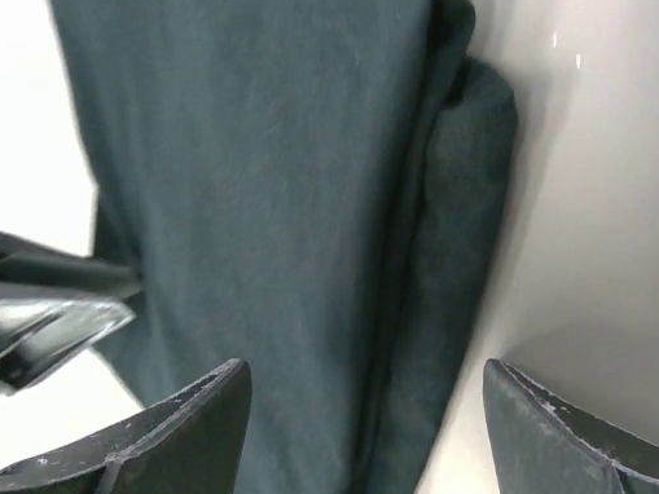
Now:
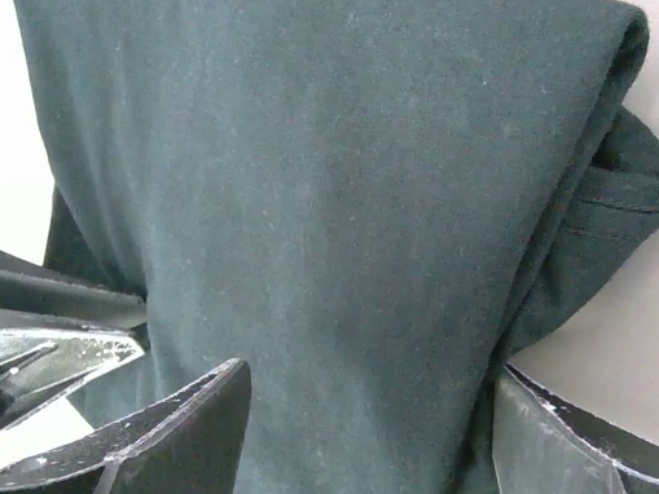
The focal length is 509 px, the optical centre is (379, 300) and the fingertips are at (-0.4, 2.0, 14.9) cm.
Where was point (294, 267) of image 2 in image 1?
[253, 234]
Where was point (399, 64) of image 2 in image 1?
[306, 52]
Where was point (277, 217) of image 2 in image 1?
[238, 193]
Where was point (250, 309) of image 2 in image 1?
[226, 274]
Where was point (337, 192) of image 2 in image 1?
[274, 165]
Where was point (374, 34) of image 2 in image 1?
[290, 30]
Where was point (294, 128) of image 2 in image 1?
[245, 116]
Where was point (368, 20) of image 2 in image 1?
[286, 19]
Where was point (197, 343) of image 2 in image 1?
[189, 307]
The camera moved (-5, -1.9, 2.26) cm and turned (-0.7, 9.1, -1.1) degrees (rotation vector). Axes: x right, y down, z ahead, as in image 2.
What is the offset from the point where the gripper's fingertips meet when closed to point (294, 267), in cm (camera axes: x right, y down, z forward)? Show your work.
Match in image 1: (253, 234)
Lens distortion: small
Corrected for the turn = (253, 234) rotated by (0.7, -9.1, 1.1) degrees = (164, 221)
Parallax in x = 164 - 294 = -130 px
Pixels from centre = 164 - 379 = -215 px
Depth = (focal length · move right - pixels from centre · move ahead) / parallax = (509 · (-5) - (-215) · 2.26) / (-130) = (-2545 - (-485.9)) / (-130) = -2059.1 / (-130) = 15.8 cm
Right of the camera = (x - centre x) · depth / focal length = (294 - 379) · 15.8 / 509 = -2.6 cm
Down from the camera = (y - centre y) · depth / focal length = (267 - 300) · 15.8 / 509 = -1.0 cm
Offset = (right, down, depth) - fingertips = (-2.6, -1.0, 15.8) - (-0.4, 2.0, 14.9) = (-2.2, -3.0, 0.9) cm
Between the fingers? no
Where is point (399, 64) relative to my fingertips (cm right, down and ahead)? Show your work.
Match in image 1: (306, 52)
Lens distortion: small
Corrected for the turn = (306, 52) rotated by (0.7, -9.1, 1.1) degrees = (225, 33)
Parallax in x = 225 - 399 = -174 px
Pixels from centre = 225 - 379 = -154 px
Depth = (focal length · move right - pixels from centre · move ahead) / parallax = (509 · (-5) - (-154) · 2.26) / (-174) = (-2545 - (-348.04)) / (-174) = -2196.96 / (-174) = 12.6 cm
Right of the camera = (x - centre x) · depth / focal length = (399 - 379) · 12.6 / 509 = 0.5 cm
Down from the camera = (y - centre y) · depth / focal length = (64 - 300) · 12.6 / 509 = -5.8 cm
Offset = (right, down, depth) - fingertips = (0.5, -5.8, 12.6) - (-0.4, 2.0, 14.9) = (0.9, -7.8, -2.3) cm
Between the fingers? no
